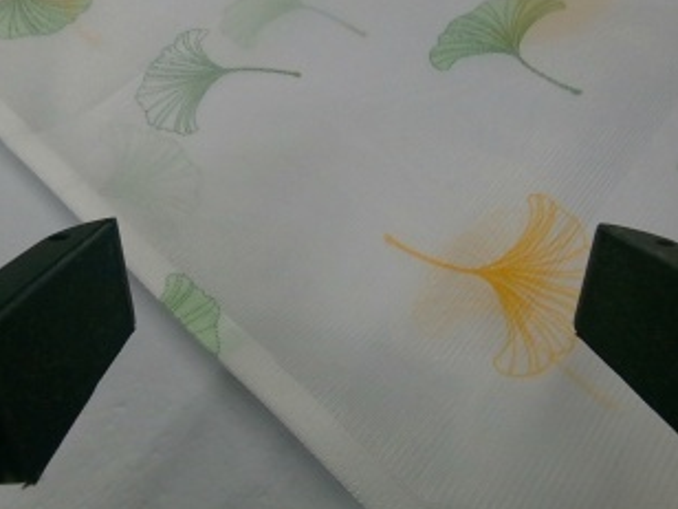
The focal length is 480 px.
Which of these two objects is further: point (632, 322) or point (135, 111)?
point (135, 111)

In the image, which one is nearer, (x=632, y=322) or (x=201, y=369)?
(x=632, y=322)

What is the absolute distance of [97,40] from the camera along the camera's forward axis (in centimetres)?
19.6

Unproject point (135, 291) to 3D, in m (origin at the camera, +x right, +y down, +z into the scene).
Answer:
(-0.062, 0.011, 0.143)

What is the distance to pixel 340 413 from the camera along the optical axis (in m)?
0.125

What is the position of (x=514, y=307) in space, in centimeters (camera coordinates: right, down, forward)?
(4.9, 1.5, 13.6)

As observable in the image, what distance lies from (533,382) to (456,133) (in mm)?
85

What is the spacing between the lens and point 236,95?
178 millimetres

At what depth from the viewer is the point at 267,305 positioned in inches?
5.48

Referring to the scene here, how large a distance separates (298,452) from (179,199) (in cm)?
8.9

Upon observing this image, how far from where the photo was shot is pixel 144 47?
19.2cm

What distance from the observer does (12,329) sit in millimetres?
62

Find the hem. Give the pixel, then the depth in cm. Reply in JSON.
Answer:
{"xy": [219, 340], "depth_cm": 13.5}

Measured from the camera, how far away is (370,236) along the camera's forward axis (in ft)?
0.486

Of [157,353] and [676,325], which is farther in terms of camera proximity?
[157,353]

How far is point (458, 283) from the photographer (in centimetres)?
14.0

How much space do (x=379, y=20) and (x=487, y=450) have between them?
0.162m

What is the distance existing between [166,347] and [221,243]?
35 millimetres
